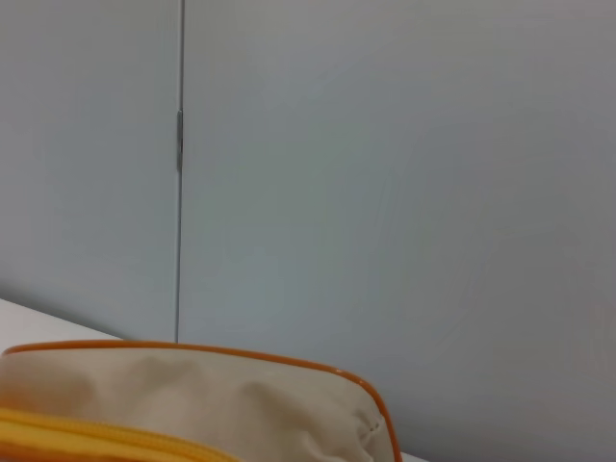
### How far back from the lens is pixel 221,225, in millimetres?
Looks like 478 mm.

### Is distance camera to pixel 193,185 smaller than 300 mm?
No.

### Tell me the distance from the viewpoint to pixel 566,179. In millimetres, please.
About 345 mm from the camera.

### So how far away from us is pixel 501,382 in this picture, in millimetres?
386 mm.

